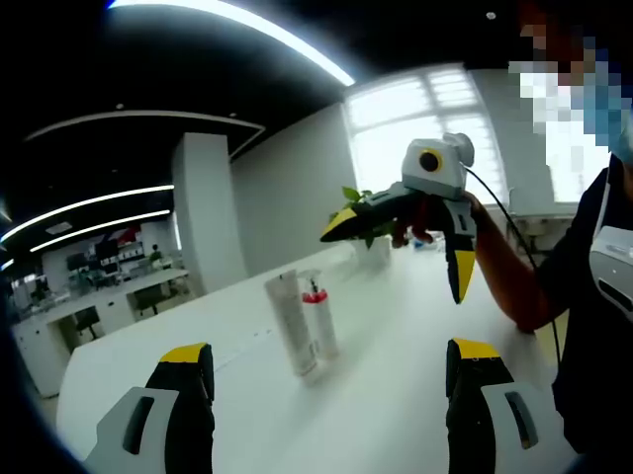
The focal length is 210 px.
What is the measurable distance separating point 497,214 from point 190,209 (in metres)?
3.561

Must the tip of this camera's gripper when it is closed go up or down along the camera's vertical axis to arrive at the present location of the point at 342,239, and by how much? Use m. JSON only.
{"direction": "up", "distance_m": 0.061}

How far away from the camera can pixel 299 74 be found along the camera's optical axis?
1.893m

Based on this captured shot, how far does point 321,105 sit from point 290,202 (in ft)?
5.164

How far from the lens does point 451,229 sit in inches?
7.52

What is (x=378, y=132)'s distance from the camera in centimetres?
221.3

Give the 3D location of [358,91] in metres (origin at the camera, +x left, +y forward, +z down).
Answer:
(-0.418, 2.183, -2.107)

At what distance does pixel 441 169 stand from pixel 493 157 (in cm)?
230.0

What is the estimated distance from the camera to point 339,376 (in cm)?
30.0

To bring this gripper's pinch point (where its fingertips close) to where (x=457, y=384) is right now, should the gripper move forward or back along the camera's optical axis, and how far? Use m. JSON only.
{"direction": "back", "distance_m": 0.067}

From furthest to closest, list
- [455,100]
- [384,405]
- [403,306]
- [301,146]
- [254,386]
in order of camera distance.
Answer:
[301,146], [455,100], [403,306], [254,386], [384,405]

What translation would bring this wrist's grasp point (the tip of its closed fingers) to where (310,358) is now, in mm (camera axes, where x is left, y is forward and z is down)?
(23, 160, 114)

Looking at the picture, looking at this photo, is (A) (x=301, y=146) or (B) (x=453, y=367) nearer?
(B) (x=453, y=367)

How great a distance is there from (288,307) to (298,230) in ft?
9.600

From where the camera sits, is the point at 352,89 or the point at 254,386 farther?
the point at 352,89

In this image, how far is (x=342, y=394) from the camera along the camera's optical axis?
258 millimetres

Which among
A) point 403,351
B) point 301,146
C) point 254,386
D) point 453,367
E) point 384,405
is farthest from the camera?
point 301,146

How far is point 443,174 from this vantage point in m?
0.196

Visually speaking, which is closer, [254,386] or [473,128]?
[254,386]

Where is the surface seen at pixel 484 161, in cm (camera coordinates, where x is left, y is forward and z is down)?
(-167.1, 161.8, -93.8)

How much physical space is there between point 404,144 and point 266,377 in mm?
2491

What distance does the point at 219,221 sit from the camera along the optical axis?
2560mm

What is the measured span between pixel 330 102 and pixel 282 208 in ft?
5.934

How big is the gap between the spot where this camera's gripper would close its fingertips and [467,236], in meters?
0.162

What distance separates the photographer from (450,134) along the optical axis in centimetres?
19.8

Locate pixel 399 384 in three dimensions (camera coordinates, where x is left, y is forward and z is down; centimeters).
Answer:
(-10.8, 25.4, 20.3)

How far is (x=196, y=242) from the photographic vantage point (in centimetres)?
229.5
